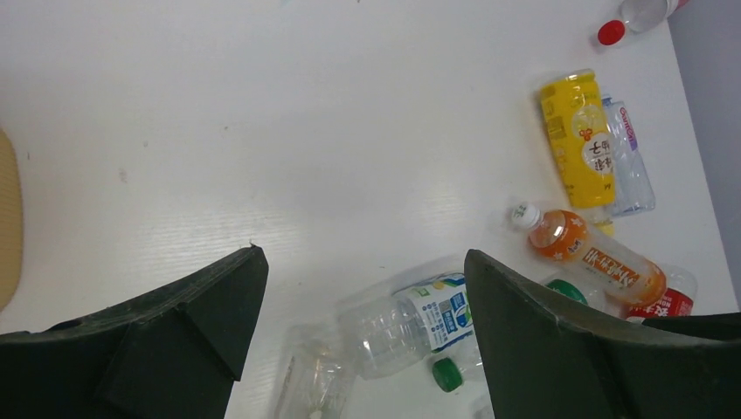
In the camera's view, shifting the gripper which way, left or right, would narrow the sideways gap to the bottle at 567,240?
right
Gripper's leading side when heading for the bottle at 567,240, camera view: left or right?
right
